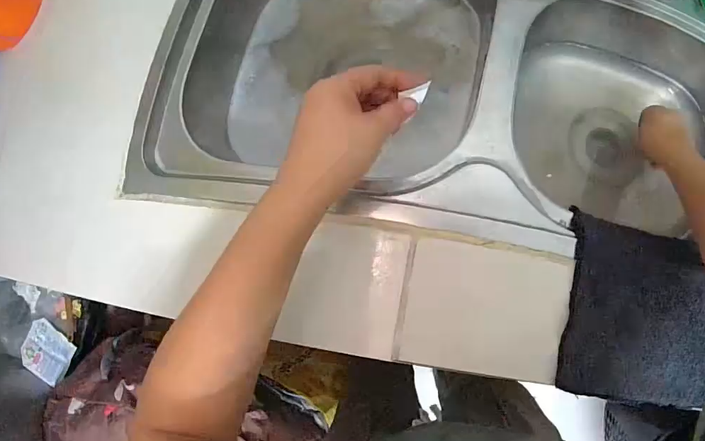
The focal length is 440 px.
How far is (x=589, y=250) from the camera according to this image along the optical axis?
0.341 m

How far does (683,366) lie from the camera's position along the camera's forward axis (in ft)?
1.023

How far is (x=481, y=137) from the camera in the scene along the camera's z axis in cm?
38.7

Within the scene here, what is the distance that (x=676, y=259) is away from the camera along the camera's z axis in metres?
0.328

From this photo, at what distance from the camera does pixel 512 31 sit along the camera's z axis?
395mm

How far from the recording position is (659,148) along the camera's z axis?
0.359m

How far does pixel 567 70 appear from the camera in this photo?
0.515 meters

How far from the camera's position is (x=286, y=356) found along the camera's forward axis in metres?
0.975

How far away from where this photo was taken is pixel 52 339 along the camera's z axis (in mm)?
840
